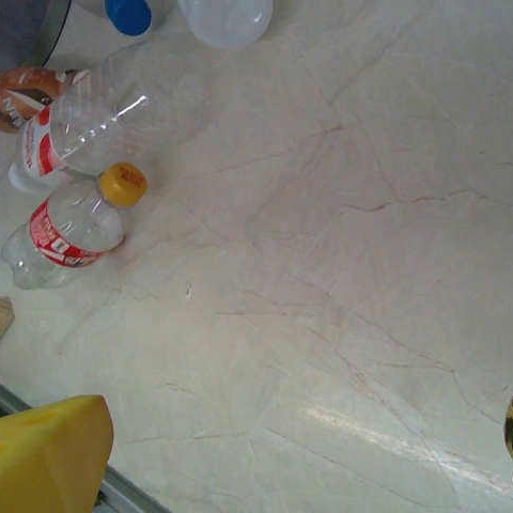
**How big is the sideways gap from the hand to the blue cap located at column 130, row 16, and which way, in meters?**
left: 0.132

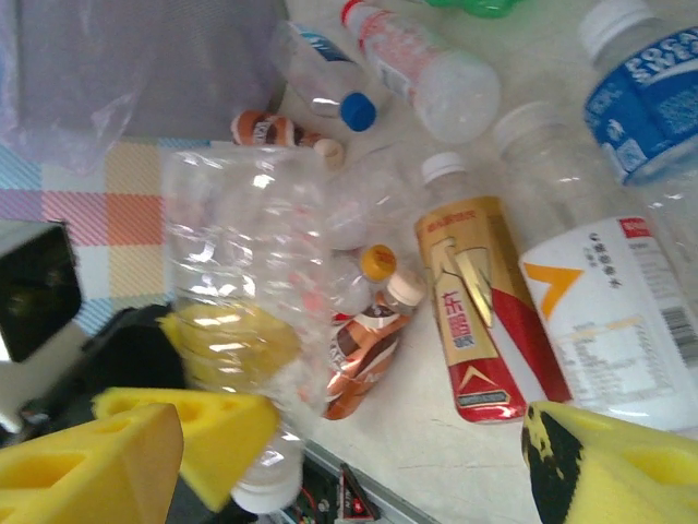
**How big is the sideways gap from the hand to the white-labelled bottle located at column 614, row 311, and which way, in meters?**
right: 0.126

